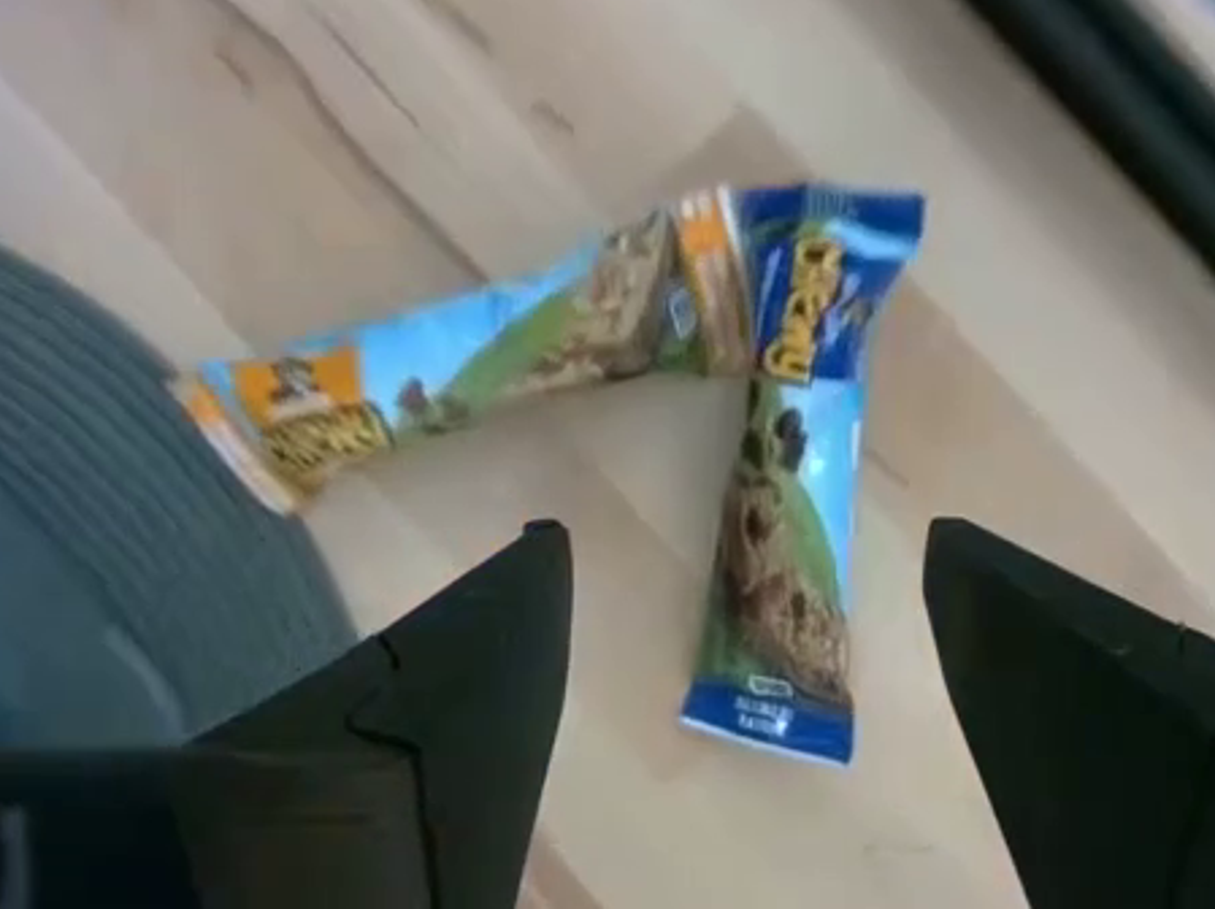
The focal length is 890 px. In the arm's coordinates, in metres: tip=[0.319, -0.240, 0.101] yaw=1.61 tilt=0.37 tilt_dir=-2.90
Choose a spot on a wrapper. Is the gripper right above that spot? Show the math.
Wrapper: pixel (826, 236)
Going straight down, the gripper lands at: (763, 498)
Error right in the picture ≈ 0.014 m
Error up in the picture ≈ 0.056 m
Picture right, in the arm's axes = (cos(yaw), sin(yaw)) = (cos(1.61), sin(1.61)) = (-0.039, 0.999)
Picture up, in the arm's axes = (-sin(yaw), cos(yaw)) = (-0.999, -0.039)
Move = error right × picture right + error up × picture up = 0.014 × (-0.039, 0.999) + 0.056 × (-0.999, -0.039) = (-0.056, 0.012) m
New position = tip + move = (0.319, -0.240) + (-0.056, 0.012) = (0.263, -0.228) m
Length of the move = √((-0.056)² + 0.012²) = 0.057 m
Lined up (within 0.02 m)? 0.057 ≥ 0.02, so no
